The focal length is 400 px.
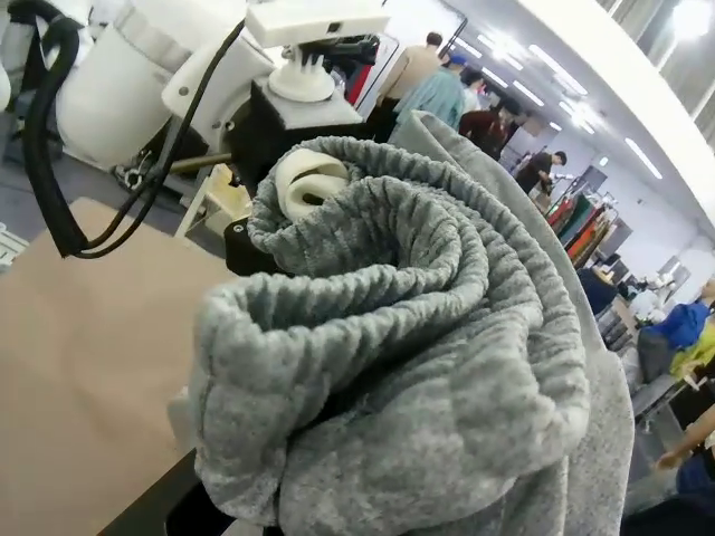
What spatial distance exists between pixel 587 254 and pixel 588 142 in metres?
2.723

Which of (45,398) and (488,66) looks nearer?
(45,398)

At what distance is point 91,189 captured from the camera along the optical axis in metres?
1.964

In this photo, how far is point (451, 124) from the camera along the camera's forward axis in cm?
360.9

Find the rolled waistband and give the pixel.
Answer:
(413, 324)

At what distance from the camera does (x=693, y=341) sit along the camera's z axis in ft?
7.396

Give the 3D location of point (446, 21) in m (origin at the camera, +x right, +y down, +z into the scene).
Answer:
(0.970, -2.804, 3.713)

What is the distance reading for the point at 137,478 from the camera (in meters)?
0.424

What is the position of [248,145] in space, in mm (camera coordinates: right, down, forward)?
(-64, -78, 222)

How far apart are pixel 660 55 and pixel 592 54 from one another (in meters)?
1.352

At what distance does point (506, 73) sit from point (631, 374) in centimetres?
485.6

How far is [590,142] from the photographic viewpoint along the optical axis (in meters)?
5.791

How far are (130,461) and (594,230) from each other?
495.0cm

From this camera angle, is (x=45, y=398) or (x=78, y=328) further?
(x=78, y=328)

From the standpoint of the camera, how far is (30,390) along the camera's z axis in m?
0.410

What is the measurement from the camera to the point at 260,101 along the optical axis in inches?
8.30

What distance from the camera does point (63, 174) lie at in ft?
6.278

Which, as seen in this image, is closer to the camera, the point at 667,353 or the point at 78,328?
the point at 78,328
